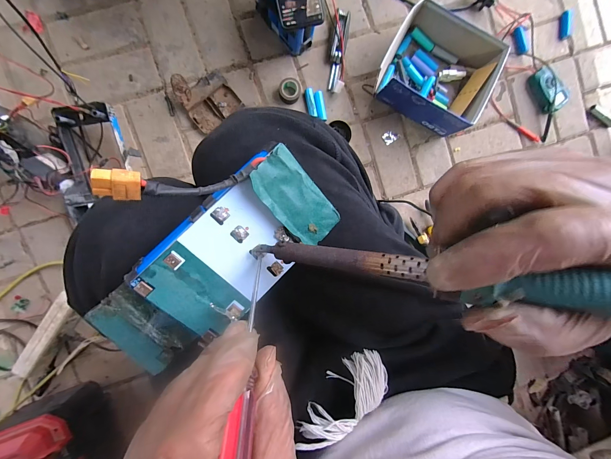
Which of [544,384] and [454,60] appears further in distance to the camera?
[544,384]

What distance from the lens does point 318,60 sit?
0.635 m

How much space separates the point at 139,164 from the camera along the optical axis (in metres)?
0.605

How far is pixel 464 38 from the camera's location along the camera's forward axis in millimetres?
600

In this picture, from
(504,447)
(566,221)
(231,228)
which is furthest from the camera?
(504,447)

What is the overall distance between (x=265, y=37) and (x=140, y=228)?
0.608 metres

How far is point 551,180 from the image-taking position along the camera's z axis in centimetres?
11.3

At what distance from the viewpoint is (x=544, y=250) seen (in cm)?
9.6

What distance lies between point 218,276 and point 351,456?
0.205 metres

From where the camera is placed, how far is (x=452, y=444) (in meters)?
0.225

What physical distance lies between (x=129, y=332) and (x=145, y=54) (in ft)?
2.124

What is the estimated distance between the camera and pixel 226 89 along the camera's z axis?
60.8cm

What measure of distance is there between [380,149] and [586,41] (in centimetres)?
61.2

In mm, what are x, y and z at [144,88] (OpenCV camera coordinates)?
(-358, -312, 602)

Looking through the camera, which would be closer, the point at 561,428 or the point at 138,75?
the point at 138,75

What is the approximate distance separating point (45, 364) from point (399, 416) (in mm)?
730

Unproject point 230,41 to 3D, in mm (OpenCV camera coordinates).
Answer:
(-168, -425, 613)

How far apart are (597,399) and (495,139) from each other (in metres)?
0.714

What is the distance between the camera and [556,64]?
71.7 cm

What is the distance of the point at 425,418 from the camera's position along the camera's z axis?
24.5 cm

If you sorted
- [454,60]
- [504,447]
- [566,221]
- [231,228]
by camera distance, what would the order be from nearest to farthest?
[566,221] → [231,228] → [504,447] → [454,60]

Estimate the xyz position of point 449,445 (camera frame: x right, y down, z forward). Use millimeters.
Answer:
(119, 179, 225)

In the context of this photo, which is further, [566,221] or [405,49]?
[405,49]
